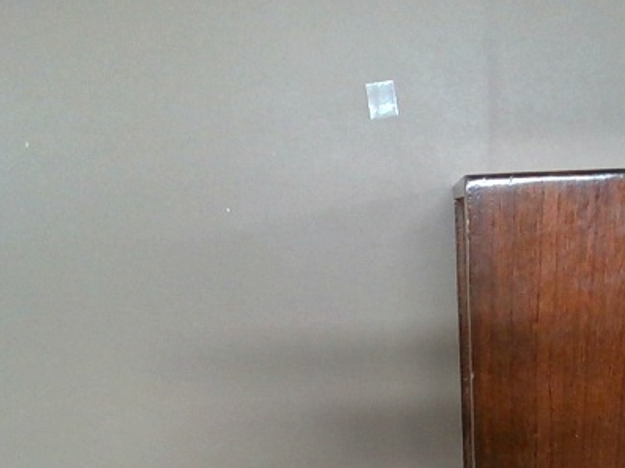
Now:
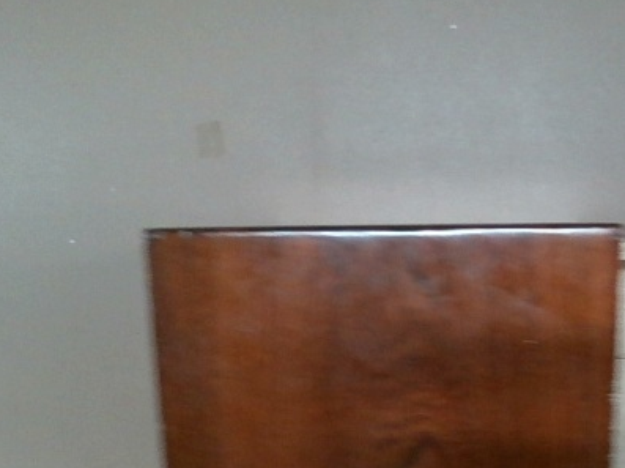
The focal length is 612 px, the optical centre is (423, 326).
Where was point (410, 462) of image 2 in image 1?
out of view
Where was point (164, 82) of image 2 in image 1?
[333, 41]
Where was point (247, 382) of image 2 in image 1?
[566, 324]
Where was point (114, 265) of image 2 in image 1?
[275, 233]
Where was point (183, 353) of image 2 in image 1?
[501, 300]
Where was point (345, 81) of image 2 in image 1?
[524, 38]
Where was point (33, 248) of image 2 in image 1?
[185, 219]
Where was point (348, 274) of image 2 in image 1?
out of view
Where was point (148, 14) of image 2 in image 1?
out of view
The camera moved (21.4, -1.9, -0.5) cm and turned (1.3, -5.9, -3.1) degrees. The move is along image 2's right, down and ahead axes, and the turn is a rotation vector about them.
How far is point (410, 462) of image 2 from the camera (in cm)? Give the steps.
Match in image 1: out of view, so can't triangulate
Depth: about 33.7 cm
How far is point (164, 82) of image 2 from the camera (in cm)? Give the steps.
Match in image 1: (333, 41)
Lens distortion: small
Corrected for the turn = (333, 41) rotated by (-1.3, 5.9, 3.1) degrees = (412, 57)
Disparity in x = 412 - 164 = 248 px
Pixels from centre = 412 - 423 = -11 px
Depth = (focal length * move right - pixels from centre * move ahead) / disparity = (612 * 21.4 - (-11) * (-0.5)) / 248 = (13096.8 - 5.5) / 248 = 13091.3 / 248 = 52.8 cm
